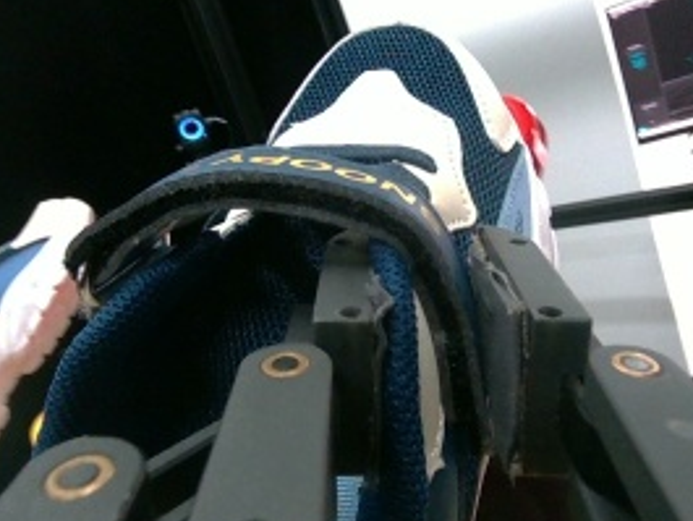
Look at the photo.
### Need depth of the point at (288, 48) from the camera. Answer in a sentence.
I'd estimate 163 centimeters.

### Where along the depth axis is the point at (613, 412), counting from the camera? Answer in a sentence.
The depth is 6 centimeters.

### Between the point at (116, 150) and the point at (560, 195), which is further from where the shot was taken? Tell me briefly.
Probably the point at (560, 195).

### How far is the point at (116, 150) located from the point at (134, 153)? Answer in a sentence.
The distance is about 4 centimeters.

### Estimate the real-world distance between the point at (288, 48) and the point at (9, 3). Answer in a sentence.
I'd say 69 centimeters.

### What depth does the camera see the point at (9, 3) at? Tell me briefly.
About 121 centimeters.

